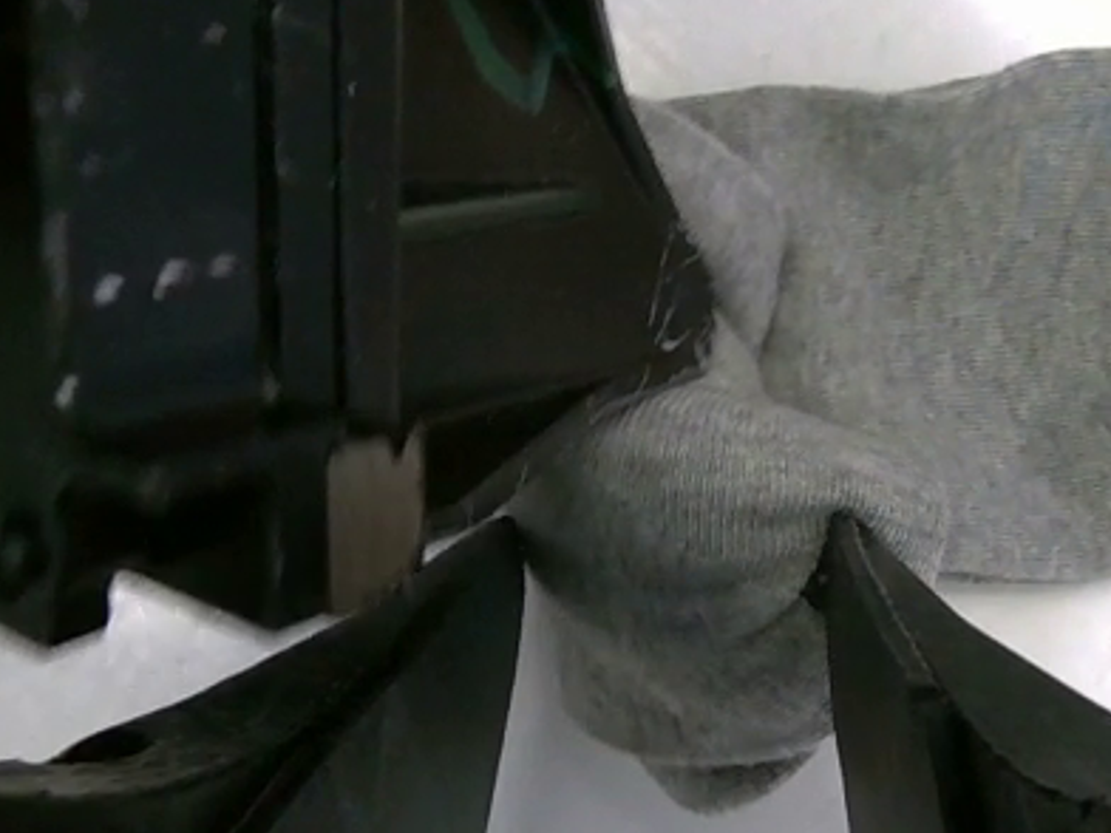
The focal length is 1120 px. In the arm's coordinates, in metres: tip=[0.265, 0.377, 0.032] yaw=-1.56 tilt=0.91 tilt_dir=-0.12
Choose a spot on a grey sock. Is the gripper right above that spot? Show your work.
Grey sock: pixel (1030, 293)
Going straight down, the gripper lands at: (669, 546)
Offset right in the picture ≈ 0.057 m
Offset up in the picture ≈ 0.036 m
Picture right, in the arm's axes = (cos(yaw), sin(yaw)) = (cos(-1.56), sin(-1.56)) = (0.011, -1.000)
Picture up, in the arm's axes = (-sin(yaw), cos(yaw)) = (1.000, 0.011)
Move = offset right × picture right + offset up × picture up = 0.057 × (0.011, -1.000) + 0.036 × (1.000, 0.011) = (0.037, -0.057) m
Target = tip + move = (0.265, 0.377) + (0.037, -0.057) = (0.302, 0.320) m
Length of the move = √(0.037² + (-0.057)²) = 0.068 m
Lined up (within 0.02 m)? 0.068 ≥ 0.02, so no
